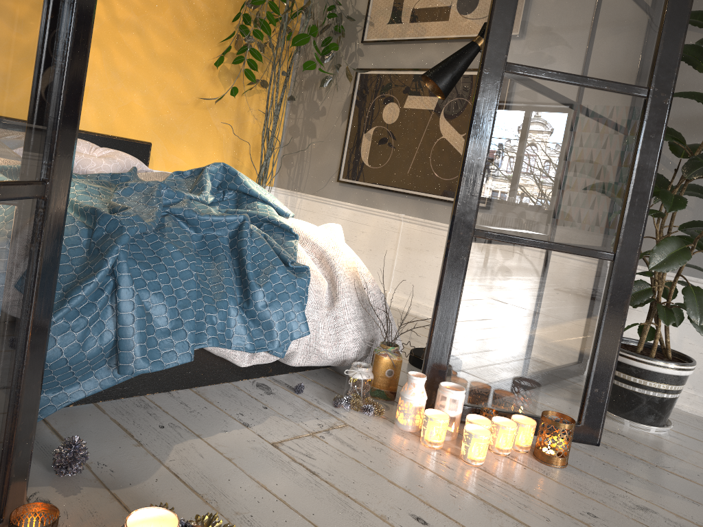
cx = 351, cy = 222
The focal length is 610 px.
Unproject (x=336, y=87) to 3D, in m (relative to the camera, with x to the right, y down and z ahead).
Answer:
(-0.11, -0.98, 4.43)

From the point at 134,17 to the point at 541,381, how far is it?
3.22 metres

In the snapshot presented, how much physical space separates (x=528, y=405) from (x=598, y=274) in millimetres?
504

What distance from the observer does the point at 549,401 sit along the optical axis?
208cm

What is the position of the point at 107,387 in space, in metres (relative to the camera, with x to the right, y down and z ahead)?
(-0.67, 0.45, 1.67)

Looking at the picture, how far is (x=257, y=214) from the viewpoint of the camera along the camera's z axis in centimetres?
234

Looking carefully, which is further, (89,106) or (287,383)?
(89,106)

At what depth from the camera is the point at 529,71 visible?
6.52 ft

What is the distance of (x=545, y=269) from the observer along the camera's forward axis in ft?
6.70

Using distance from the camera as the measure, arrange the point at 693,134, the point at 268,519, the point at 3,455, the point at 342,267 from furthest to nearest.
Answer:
the point at 693,134 > the point at 342,267 > the point at 268,519 > the point at 3,455

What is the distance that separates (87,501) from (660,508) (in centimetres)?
151

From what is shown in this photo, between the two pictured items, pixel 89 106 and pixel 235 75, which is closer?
pixel 89 106

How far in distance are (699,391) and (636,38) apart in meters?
1.67

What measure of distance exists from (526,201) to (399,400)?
777mm

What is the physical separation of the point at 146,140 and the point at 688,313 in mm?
3262

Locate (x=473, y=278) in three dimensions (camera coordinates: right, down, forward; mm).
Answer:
(410, 192, 2043)

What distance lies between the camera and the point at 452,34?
12.3ft

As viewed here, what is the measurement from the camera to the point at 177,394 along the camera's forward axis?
1.92 metres

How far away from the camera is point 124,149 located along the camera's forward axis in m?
3.81

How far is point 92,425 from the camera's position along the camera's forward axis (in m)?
1.62

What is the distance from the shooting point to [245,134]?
179 inches

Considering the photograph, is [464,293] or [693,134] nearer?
[464,293]

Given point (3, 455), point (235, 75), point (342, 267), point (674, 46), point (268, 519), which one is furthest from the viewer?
point (235, 75)
